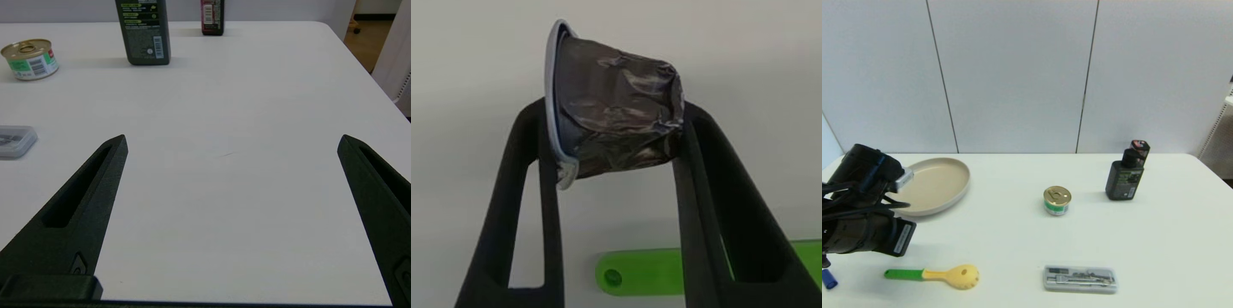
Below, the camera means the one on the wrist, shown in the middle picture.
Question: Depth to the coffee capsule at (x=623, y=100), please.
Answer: 10.9 centimetres

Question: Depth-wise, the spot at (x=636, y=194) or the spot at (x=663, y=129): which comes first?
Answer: the spot at (x=663, y=129)

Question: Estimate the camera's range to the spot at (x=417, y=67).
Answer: 17.7 centimetres

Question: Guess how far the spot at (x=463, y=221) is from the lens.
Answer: 18.4 centimetres

